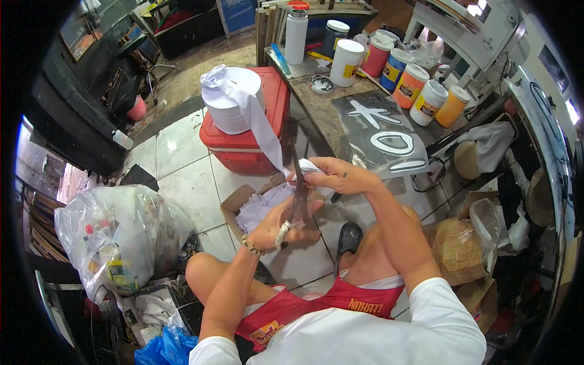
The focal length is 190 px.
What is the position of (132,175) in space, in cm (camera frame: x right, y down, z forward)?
(-108.6, -5.0, 82.2)

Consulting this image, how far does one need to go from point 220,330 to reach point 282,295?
24.4 cm

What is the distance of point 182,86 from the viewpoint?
120.6 cm

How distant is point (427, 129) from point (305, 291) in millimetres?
828

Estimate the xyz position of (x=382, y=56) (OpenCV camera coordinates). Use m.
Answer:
(0.324, -0.514, 0.583)

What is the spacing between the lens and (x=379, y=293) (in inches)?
15.20

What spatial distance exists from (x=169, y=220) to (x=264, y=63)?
1.117 meters

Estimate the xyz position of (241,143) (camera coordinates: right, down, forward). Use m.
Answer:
(-0.205, -0.135, 0.600)

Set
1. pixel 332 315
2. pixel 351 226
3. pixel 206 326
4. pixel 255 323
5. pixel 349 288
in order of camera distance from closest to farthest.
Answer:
pixel 206 326
pixel 332 315
pixel 255 323
pixel 349 288
pixel 351 226

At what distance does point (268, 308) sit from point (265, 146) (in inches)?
19.86

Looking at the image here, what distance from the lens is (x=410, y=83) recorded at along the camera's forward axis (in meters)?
0.512

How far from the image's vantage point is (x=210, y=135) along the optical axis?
2.021ft

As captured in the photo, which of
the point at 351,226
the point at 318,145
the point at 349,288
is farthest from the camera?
the point at 318,145

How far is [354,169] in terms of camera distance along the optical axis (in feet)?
1.051

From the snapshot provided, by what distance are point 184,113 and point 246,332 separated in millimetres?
1283

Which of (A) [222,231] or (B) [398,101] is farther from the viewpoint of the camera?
(A) [222,231]

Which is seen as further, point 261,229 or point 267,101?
point 267,101

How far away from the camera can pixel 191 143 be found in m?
0.967

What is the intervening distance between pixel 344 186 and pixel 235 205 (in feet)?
1.571

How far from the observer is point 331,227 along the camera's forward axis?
826mm

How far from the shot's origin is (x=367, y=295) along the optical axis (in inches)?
15.80

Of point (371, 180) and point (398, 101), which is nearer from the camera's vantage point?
point (371, 180)

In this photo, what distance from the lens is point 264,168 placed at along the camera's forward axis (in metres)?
0.785
